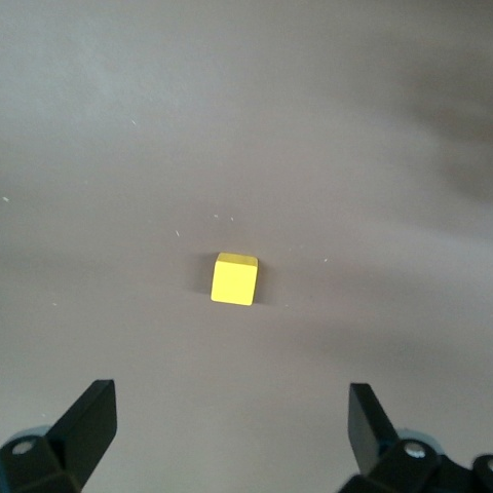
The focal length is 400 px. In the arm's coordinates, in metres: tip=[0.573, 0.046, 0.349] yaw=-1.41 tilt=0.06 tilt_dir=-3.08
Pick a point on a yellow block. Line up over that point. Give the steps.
Yellow block: pixel (235, 271)
Where the gripper would land: (252, 246)
Offset right in the image ≈ -0.019 m
Offset up in the image ≈ -0.021 m
Image right, in the arm's axes = (cos(yaw), sin(yaw)) = (cos(-1.41), sin(-1.41)) = (0.160, -0.987)
Image up, in the arm's axes = (-sin(yaw), cos(yaw)) = (0.987, 0.160)
Move = offset right × image right + offset up × image up = -0.019 × (0.160, -0.987) + (-0.021) × (0.987, 0.160) = (-0.024, 0.015) m
Goal = tip + move = (0.573, 0.046) + (-0.024, 0.015) = (0.549, 0.061) m
Distance to move = √((-0.024)² + 0.015²) = 0.028 m
Lined up already (within 0.02 m)? 0.028 ≥ 0.02, so no
